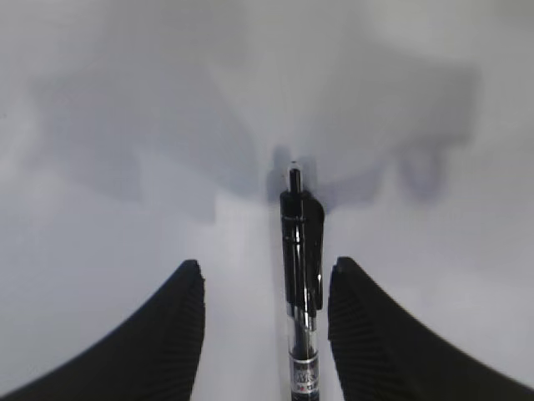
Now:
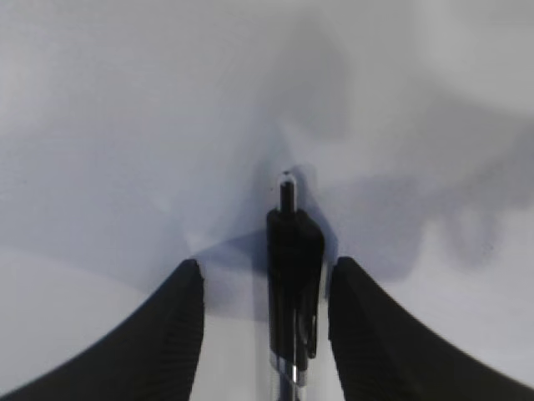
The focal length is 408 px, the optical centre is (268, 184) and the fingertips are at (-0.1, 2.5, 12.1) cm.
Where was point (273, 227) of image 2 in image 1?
[285, 204]
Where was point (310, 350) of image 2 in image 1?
[317, 303]
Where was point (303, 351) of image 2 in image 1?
[312, 300]
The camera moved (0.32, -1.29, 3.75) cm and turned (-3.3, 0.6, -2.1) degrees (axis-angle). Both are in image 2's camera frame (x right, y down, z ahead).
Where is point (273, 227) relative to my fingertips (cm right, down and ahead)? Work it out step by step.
Match in image 1: (285, 204)
Lens distortion: small
Corrected for the turn = (285, 204) rotated by (3.3, -0.6, 2.1) degrees = (280, 181)
Parallax in y = 181 - 227 = -46 px
Pixels from centre = 181 - 184 = -3 px
Depth = (focal length × move down - pixels from centre × move ahead) / parallax = (408 × (-1.29) - (-3) × 3.75) / (-46) = (-526.32 - (-11.25)) / (-46) = -515.07 / (-46) = 11.2 cm
Right of the camera = (x - centre x) × depth / focal length = (273 - 268) × 11.2 / 408 = 0.1 cm
Down from the camera = (y - centre y) × depth / focal length = (227 - 184) × 11.2 / 408 = 1.2 cm
From the fingertips = (right, down, depth) - fingertips = (0.1, 1.2, 11.2) - (-0.1, 2.5, 12.1) = (0.2, -1.3, -0.9) cm
Between the fingers? maybe
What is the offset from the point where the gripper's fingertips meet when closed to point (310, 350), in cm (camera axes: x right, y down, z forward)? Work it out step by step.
Match in image 1: (317, 303)
Lens distortion: small
Corrected for the turn = (317, 303) rotated by (3.3, -0.6, 2.1) degrees = (308, 279)
Parallax in y = 279 - 350 = -71 px
Pixels from centre = 279 - 184 = 95 px
Depth = (focal length × move down - pixels from centre × move ahead) / parallax = (408 × (-1.29) - 95 × 3.75) / (-71) = (-526.32 - 356.25) / (-71) = -882.57 / (-71) = 12.4 cm
Right of the camera = (x - centre x) × depth / focal length = (310 - 268) × 12.4 / 408 = 1.3 cm
Down from the camera = (y - centre y) × depth / focal length = (350 - 184) × 12.4 / 408 = 5.0 cm
From the fingertips = (right, down, depth) - fingertips = (1.3, 5.0, 12.4) - (-0.1, 2.5, 12.1) = (1.4, 2.5, 0.3) cm
Between the fingers? no
